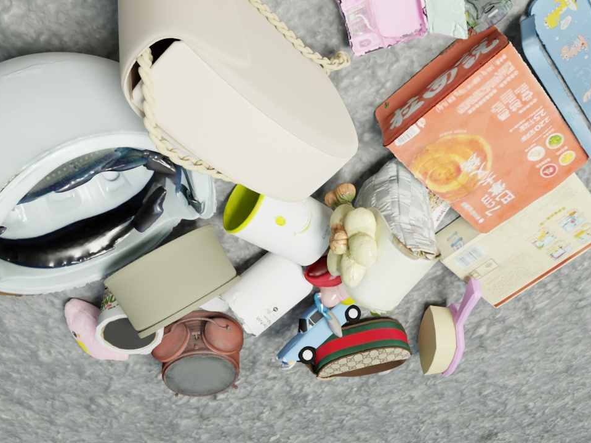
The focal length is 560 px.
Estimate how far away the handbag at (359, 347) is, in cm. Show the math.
Opposite edges: (308, 366), (409, 347)
Actual size ≈ 16.3 cm
Size in pixels = √((409 − 308)² + (366 − 347)²) = 103 px
Depth = focal length × actual size / size in pixels = 560 × 16.3 / 103 = 88.6 cm
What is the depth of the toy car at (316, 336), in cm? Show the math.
Opposite edges: (278, 360), (351, 299)
Actual size ≈ 13.2 cm
Size in pixels = √((351 − 278)² + (360 − 299)²) = 95 px
Depth = focal length × actual size / size in pixels = 560 × 13.2 / 95 = 77.8 cm
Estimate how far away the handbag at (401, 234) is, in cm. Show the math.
Opposite edges: (441, 200), (353, 298)
Actual size ≈ 15.1 cm
Size in pixels = √((441 − 353)² + (298 − 200)²) = 132 px
Depth = focal length × actual size / size in pixels = 560 × 15.1 / 132 = 64.1 cm
